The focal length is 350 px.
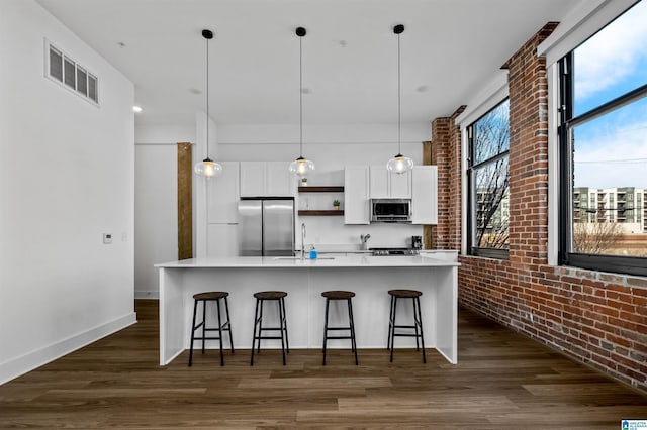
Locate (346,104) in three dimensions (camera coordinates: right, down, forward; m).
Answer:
(0.35, -1.70, 5.34)

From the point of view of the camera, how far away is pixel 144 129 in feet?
20.5

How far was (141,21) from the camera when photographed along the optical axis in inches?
127

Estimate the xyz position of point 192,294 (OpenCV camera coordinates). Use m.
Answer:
(-1.31, 0.79, 3.47)

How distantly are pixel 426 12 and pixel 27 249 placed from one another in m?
3.97

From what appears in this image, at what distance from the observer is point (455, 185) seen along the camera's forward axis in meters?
5.82

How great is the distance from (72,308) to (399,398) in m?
3.14

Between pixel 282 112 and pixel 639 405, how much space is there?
208 inches

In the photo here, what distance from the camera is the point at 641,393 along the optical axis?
2.41 m

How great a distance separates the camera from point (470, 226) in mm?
5586

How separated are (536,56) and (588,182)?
1.38m

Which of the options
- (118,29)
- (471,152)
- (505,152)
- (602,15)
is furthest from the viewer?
(471,152)

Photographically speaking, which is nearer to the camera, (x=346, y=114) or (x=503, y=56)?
(x=503, y=56)

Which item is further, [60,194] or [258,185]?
[258,185]

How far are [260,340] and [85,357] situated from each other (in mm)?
1593

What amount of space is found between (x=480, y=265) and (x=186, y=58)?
14.7ft

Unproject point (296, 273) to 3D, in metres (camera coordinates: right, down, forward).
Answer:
(-0.27, 0.58, 3.47)

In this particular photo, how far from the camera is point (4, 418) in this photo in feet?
7.17

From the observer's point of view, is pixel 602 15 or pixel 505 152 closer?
pixel 602 15

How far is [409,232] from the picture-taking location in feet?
20.6

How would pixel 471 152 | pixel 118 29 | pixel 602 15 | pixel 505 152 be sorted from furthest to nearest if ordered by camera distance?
pixel 471 152 > pixel 505 152 > pixel 118 29 > pixel 602 15

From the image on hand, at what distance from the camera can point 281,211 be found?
19.1ft

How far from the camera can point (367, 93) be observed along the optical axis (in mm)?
4910
